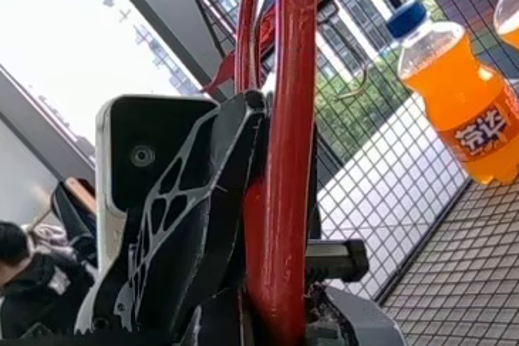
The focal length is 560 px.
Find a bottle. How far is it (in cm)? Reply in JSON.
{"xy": [477, 114], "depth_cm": 41.6}
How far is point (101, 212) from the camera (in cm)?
19.4
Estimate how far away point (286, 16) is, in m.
0.079
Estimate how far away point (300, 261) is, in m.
0.082
